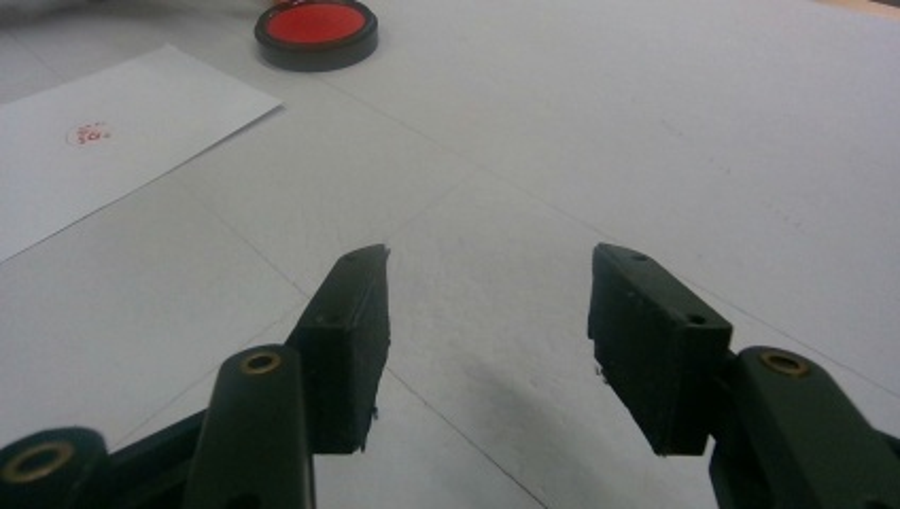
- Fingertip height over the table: 4 cm
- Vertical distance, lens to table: 13 cm
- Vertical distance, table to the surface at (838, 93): 0 cm
